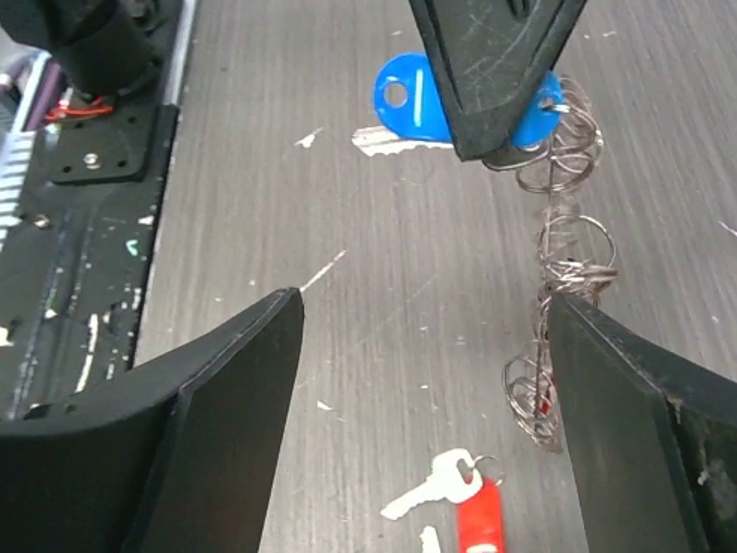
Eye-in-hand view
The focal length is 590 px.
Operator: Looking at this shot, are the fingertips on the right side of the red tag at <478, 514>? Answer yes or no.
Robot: No.
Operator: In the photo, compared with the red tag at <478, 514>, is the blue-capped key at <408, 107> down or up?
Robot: Up.
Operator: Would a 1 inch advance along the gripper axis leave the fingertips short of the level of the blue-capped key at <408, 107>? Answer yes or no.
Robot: Yes.
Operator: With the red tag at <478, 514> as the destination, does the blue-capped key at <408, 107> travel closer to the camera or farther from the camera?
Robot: Farther.
